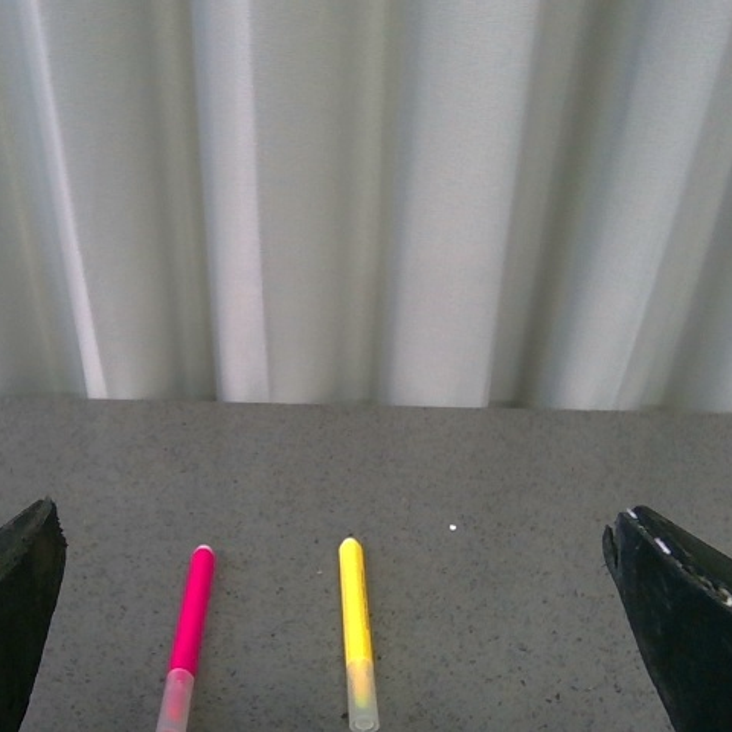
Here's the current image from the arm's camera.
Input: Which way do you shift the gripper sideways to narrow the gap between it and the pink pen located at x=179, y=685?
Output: left
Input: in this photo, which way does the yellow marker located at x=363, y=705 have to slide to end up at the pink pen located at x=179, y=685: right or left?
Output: left
